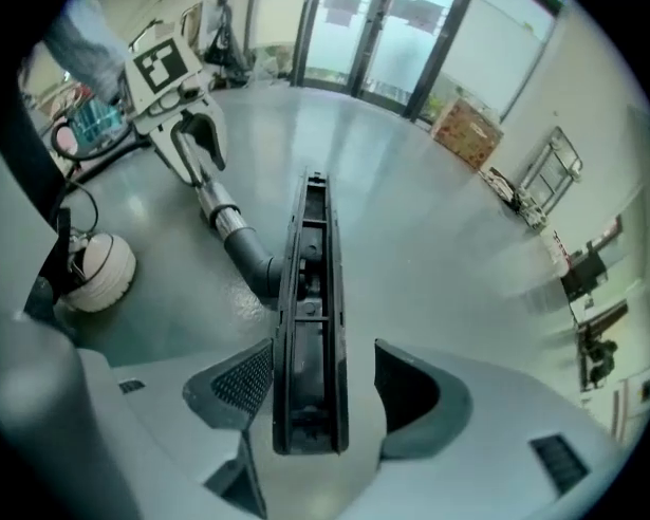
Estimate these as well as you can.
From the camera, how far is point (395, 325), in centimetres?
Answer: Close to 17.0 cm.
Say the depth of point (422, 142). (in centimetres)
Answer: 82.7 cm.
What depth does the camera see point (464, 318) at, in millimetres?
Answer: 194 mm, roughly.
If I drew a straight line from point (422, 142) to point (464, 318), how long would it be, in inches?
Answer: ~45.8 in
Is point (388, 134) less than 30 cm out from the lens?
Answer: no
